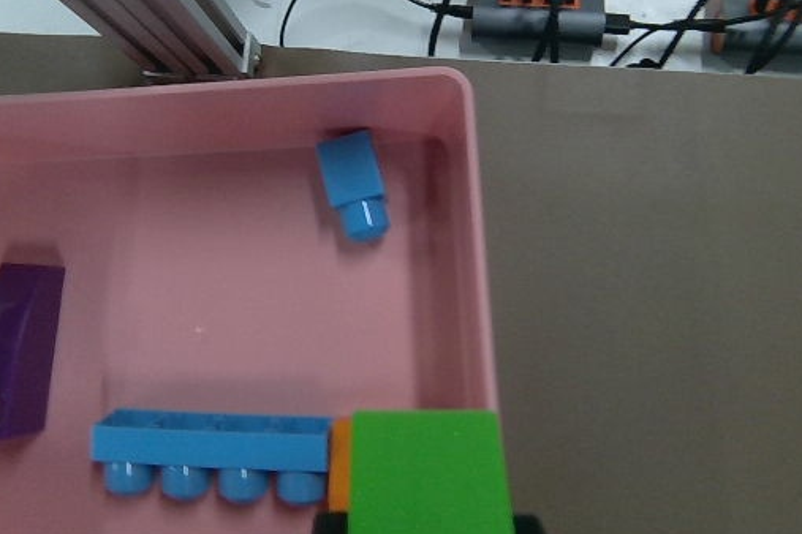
the small blue block seen at <350, 165> len (centimetres) = 6.1
the small blue block seen at <350, 165> est. width (centimetres) = 3.1
the small blue block seen at <350, 165> z distance from camera (centimetres) = 41.1
